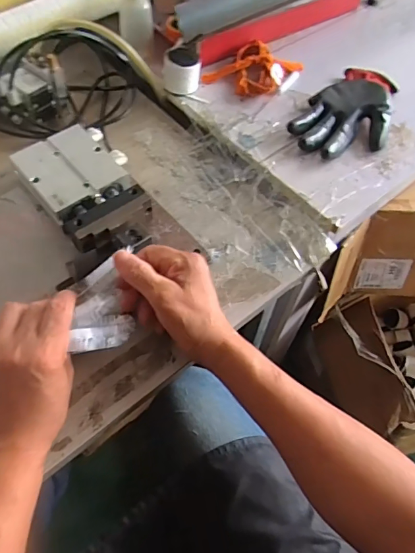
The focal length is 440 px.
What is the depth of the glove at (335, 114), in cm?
61.9
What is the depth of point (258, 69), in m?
0.649
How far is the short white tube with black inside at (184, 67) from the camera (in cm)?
63.3
